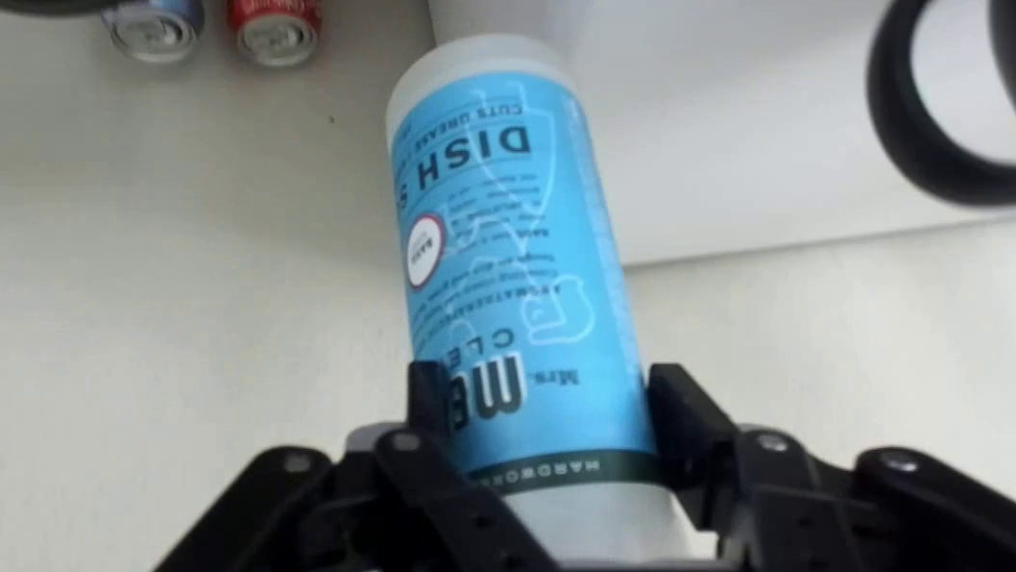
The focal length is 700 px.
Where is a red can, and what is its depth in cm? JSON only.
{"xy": [281, 45], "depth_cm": 48.3}
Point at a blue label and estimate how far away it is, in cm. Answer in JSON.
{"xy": [512, 268], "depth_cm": 16.1}
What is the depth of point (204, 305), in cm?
45.5
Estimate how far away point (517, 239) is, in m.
0.164
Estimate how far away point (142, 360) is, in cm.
44.4
